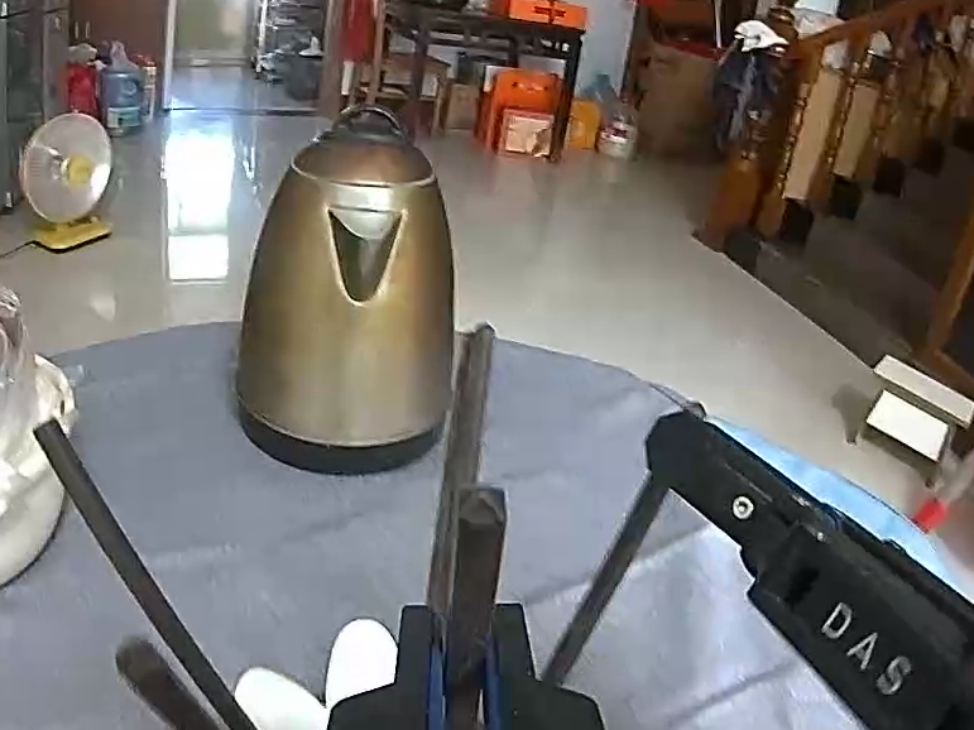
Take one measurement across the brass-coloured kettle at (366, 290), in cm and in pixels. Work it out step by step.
Physical span: about 14.2 cm
Edge pixels: (246, 288), (453, 293)
Span in pixels = sqrt((453 - 246)^2 + (293 - 288)^2) = 207 px
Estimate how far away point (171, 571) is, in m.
0.43
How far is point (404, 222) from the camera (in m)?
0.46
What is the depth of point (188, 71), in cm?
408.1
